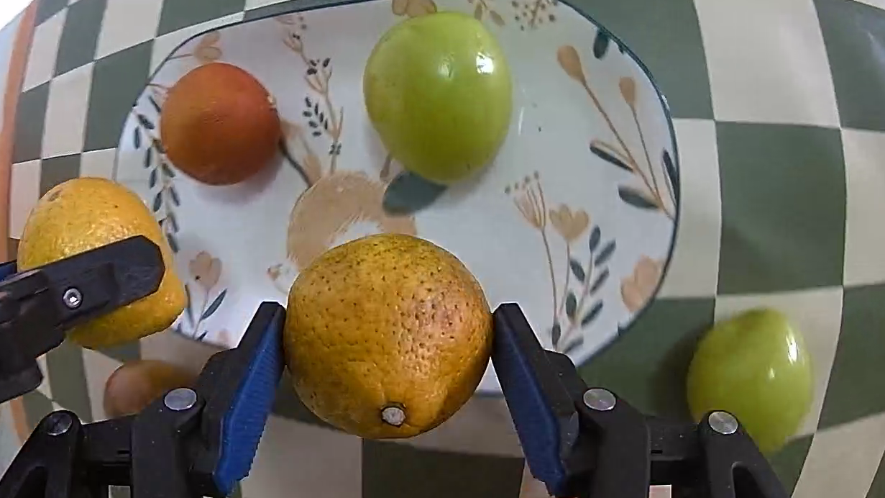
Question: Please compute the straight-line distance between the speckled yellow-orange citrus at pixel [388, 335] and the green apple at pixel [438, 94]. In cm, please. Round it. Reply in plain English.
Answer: Straight line: 8 cm.

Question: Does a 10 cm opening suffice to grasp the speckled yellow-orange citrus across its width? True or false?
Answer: True

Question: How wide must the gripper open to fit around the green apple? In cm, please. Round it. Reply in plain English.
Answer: Approximately 5 cm.

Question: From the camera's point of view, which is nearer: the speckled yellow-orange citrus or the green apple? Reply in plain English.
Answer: The speckled yellow-orange citrus, I think.

